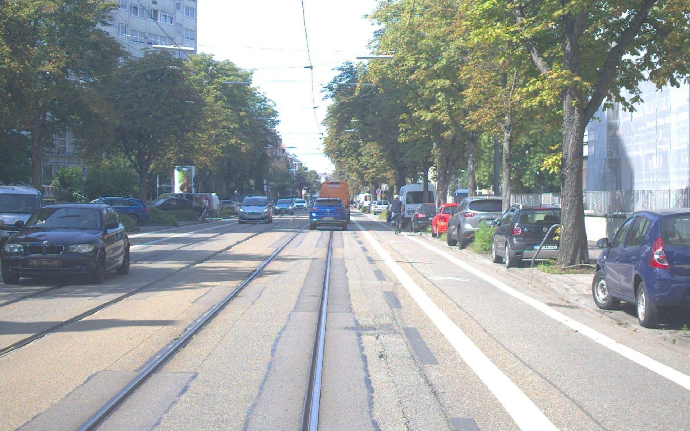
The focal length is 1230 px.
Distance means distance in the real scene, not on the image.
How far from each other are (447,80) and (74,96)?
51.7 ft

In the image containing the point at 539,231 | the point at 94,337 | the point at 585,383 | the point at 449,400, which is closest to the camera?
the point at 449,400

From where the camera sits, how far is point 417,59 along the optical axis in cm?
4527

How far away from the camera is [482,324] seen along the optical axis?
52.2 feet

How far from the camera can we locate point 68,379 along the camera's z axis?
10.4 m

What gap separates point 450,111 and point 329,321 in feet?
105

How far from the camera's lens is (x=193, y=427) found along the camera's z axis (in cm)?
836

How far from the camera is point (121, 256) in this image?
73.8 ft

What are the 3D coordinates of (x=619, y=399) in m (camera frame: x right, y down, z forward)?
(2.24, 1.51, 9.96)

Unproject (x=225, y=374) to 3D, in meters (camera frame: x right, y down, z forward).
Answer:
(-1.04, 1.44, 10.92)

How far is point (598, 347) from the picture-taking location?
13945 mm

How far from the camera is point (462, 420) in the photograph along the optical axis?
8.72 meters

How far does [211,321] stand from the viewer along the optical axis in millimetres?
15664

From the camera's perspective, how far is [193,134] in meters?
79.9

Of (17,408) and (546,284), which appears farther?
(546,284)

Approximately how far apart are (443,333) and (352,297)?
5.10 metres

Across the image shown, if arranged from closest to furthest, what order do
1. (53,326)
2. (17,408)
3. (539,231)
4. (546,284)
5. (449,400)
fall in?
(17,408) → (449,400) → (53,326) → (546,284) → (539,231)

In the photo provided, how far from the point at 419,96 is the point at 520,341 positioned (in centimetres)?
4091

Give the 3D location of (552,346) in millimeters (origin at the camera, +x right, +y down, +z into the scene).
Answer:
(2352, 1508, 13803)

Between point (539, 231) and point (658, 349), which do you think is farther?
point (539, 231)

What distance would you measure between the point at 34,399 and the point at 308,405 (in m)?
2.10

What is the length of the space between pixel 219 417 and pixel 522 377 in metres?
3.37

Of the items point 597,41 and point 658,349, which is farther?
point 597,41
